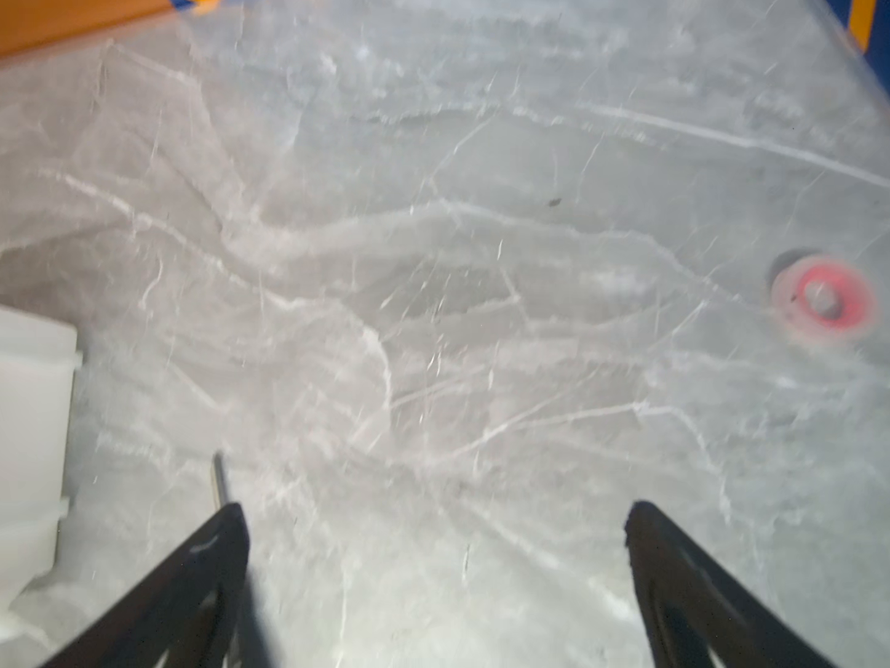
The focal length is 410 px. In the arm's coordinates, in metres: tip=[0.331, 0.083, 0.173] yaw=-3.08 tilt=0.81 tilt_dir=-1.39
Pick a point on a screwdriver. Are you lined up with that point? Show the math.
Screwdriver: pixel (221, 472)
Going straight down, the gripper lands at: (477, 482)
Gap right in the image ≈ -0.163 m
Gap up in the image ≈ 0.003 m
Image right, in the arm's axes = (cos(yaw), sin(yaw)) = (cos(-3.08), sin(-3.08)) = (-0.998, -0.062)
Image up, in the arm's axes = (-sin(yaw), cos(yaw)) = (0.062, -0.998)
Move = gap right × image right + gap up × image up = -0.163 × (-0.998, -0.062) + 0.003 × (0.062, -0.998) = (0.163, 0.007) m
Target = tip + move = (0.331, 0.083) + (0.163, 0.007) = (0.494, 0.090) m
Distance to move = √(0.163² + 0.007²) = 0.163 m
Lined up (within 0.02 m)? 0.163 ≥ 0.02, so no
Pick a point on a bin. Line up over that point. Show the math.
Bin: pixel (6, 377)
Going straight down, the gripper lands at: (477, 482)
Gap right in the image ≈ -0.281 m
Gap up in the image ≈ 0.053 m
Image right, in the arm's axes = (cos(yaw), sin(yaw)) = (cos(-3.08), sin(-3.08)) = (-0.998, -0.062)
Image up, in the arm's axes = (-sin(yaw), cos(yaw)) = (0.062, -0.998)
Move = gap right × image right + gap up × image up = -0.281 × (-0.998, -0.062) + 0.053 × (0.062, -0.998) = (0.284, -0.035) m
Target = tip + move = (0.331, 0.083) + (0.284, -0.035) = (0.615, 0.048) m
Distance to move = √(0.284² + (-0.035)²) = 0.286 m
Already lined up (within 0.02 m)? 0.286 ≥ 0.02, so no
